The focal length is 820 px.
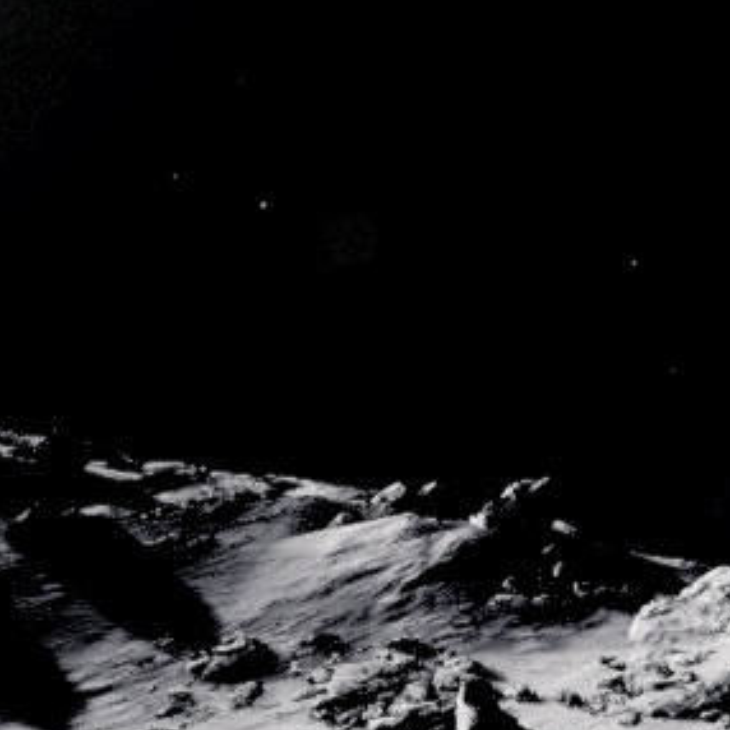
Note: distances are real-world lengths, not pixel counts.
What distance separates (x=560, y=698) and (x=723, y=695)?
460cm

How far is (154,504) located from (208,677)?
24075mm

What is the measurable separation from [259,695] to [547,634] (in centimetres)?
1021

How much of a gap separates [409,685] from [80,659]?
13916mm

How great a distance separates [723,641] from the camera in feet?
84.2

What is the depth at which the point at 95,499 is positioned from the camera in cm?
5661

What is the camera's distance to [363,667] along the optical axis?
90.1 ft

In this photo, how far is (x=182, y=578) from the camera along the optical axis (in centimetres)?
4029

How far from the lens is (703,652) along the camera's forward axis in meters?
24.6

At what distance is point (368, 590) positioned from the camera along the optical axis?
3549 centimetres

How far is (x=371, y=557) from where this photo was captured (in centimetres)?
3861

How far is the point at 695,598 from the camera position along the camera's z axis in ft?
98.3

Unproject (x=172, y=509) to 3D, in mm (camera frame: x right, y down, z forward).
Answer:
(-10343, 8634, 50119)

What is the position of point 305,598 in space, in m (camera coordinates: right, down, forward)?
(-2.09, 10.12, 35.71)

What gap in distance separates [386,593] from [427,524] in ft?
25.7

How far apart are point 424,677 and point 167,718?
26.7 ft

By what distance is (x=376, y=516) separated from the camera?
45.6 meters

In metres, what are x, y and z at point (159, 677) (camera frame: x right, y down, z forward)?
(-6.82, 11.31, 31.04)
